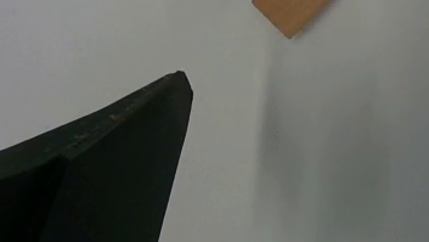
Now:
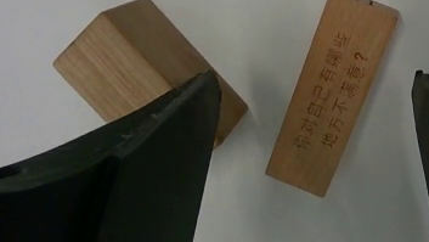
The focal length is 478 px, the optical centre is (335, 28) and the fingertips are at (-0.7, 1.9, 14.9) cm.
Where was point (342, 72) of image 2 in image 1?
out of view
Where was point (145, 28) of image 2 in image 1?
out of view
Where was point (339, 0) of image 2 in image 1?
out of view
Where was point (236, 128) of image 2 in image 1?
out of view
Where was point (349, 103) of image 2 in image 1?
out of view
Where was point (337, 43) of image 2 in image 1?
out of view
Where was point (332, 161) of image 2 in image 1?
[308, 11]
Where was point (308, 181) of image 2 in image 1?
[283, 21]
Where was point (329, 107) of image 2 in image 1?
out of view
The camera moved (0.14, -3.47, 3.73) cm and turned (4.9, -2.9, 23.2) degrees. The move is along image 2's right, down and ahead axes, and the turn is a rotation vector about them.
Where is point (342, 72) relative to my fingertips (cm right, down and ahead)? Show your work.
In image 1: out of view, so can't triangulate
Depth by eye ≈ 16.5 cm
Right of the camera = (x − centre x) × depth / focal length = (342 − 335) × 16.5 / 478 = 0.2 cm
Down from the camera = (y − centre y) × depth / focal length = (72 − 28) × 16.5 / 478 = 1.5 cm
Offset = (right, down, depth) − fingertips = (0.2, 1.5, 16.5) − (-0.7, 1.9, 14.9) = (0.9, -0.4, 1.6) cm
Between the fingers? maybe
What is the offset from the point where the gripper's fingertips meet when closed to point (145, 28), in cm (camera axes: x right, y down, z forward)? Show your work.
In image 1: out of view, so can't triangulate
Depth by eye ≈ 16.9 cm
Right of the camera = (x − centre x) × depth / focal length = (145 − 335) × 16.9 / 478 = -6.7 cm
Down from the camera = (y − centre y) × depth / focal length = (28 − 28) × 16.9 / 478 = 0.0 cm
Offset = (right, down, depth) − fingertips = (-6.7, 0.0, 16.9) − (-0.7, 1.9, 14.9) = (-6.0, -1.9, 2.0) cm
Between the fingers? no
